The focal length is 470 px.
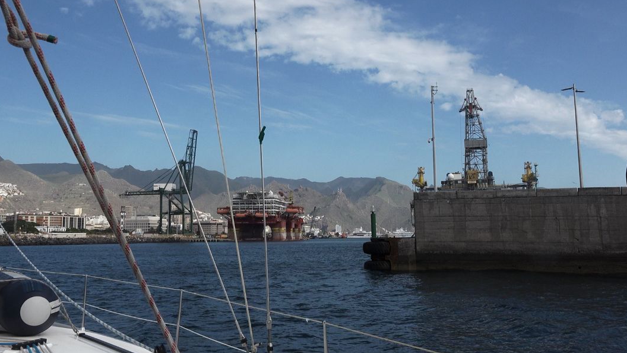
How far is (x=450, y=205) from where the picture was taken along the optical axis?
978 inches

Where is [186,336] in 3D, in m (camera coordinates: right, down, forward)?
(-3.03, 3.82, 11.24)

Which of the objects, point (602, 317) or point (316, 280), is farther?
point (316, 280)

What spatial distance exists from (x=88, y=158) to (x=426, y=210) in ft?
77.7

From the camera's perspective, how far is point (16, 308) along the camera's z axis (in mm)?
5566

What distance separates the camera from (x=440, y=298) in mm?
16458

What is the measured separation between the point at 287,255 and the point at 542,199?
36.6 metres

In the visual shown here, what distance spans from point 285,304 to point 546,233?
14.6 m

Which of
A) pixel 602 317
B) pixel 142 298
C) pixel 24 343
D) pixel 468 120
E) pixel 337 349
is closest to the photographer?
pixel 24 343

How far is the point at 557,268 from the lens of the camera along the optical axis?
22.9 metres

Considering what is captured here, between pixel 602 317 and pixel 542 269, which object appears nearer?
pixel 602 317

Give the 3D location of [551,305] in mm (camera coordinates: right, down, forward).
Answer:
(7478, 4057, 14554)

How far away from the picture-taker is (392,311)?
14.5 meters

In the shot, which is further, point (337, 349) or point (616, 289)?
point (616, 289)

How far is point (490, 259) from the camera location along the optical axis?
2399 centimetres

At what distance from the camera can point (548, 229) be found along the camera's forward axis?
2338cm

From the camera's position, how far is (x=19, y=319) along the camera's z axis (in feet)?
18.4

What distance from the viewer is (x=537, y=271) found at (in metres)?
23.2

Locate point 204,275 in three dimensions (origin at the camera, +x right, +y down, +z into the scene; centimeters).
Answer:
(-664, 603, 2863)

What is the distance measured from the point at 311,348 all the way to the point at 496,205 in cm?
1739

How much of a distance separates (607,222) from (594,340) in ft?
47.7

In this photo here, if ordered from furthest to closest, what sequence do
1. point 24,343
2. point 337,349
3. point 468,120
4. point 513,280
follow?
point 468,120, point 513,280, point 337,349, point 24,343

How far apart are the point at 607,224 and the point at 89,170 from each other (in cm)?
2530
